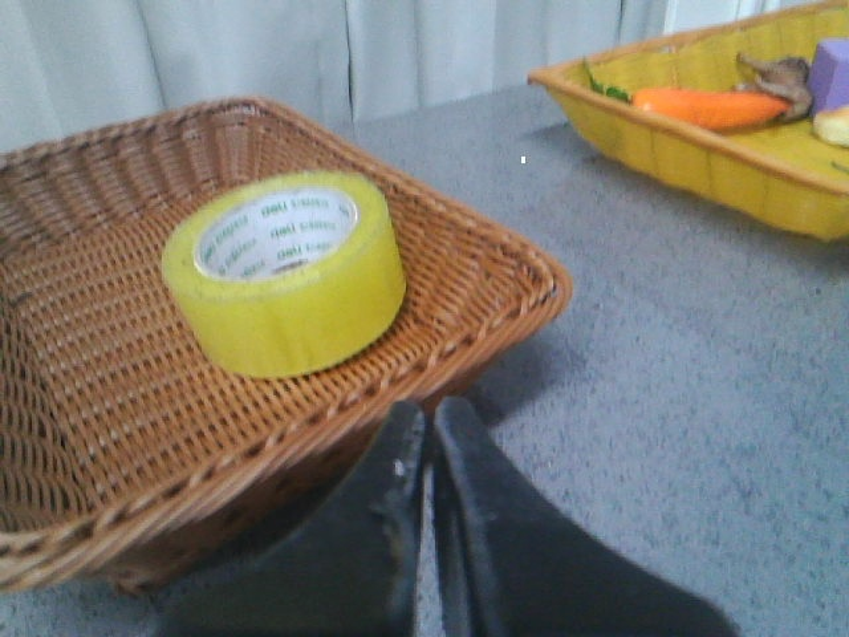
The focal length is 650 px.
left or right: which way does the tape go to reach the purple block near (829, 69)?
=> right
From this view, does the tape appear wider than 8.2 cm? Write 1 for yes and 0 for no.
=> 1
Moving the basket near (142, 454) horizontally to reach the tape: right or left?
=> right
Vertically in the image, from the purple block near (829, 69) to the tape: up or down?
=> down
Relative to where the purple block near (829, 69) is, is the basket near (142, 454) farther from the lens or closer to it?
=> closer
